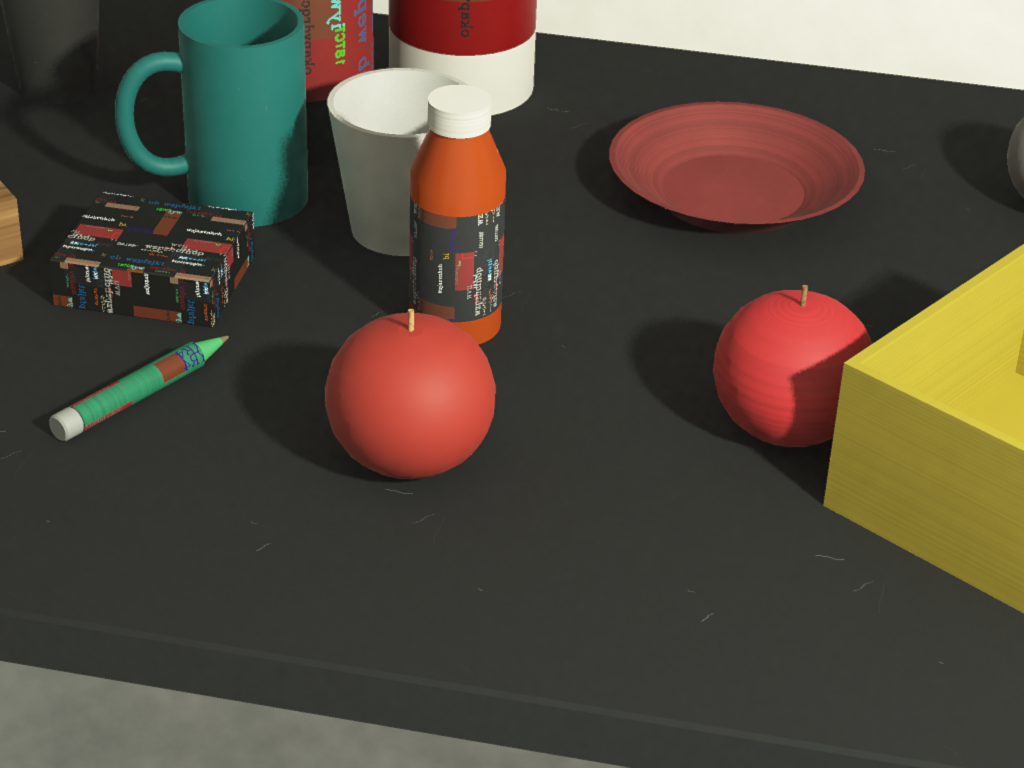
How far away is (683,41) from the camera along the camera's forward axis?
1537 millimetres

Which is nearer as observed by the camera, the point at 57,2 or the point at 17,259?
the point at 17,259

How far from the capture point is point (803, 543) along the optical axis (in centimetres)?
94.0

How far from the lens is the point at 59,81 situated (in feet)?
4.11

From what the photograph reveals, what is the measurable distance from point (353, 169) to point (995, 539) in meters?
0.39

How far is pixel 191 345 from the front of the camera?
103.0cm

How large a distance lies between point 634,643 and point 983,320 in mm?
247

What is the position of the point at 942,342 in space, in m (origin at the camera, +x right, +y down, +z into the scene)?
(0.196, -0.019, 0.974)

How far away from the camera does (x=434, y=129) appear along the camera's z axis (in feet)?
3.30

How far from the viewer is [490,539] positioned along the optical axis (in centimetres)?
93.5

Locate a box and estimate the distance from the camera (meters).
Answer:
(153, 259), 1.067 meters

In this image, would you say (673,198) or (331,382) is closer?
(331,382)

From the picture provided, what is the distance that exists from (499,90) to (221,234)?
24.3 centimetres

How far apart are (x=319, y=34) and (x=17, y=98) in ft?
0.70

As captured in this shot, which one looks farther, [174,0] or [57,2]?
[174,0]

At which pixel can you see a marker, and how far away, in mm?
(132, 388), 1002 mm

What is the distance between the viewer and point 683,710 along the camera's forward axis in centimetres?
84.9

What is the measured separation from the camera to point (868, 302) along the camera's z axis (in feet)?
3.63

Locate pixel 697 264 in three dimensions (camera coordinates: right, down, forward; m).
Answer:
(0.098, -0.063, 1.134)
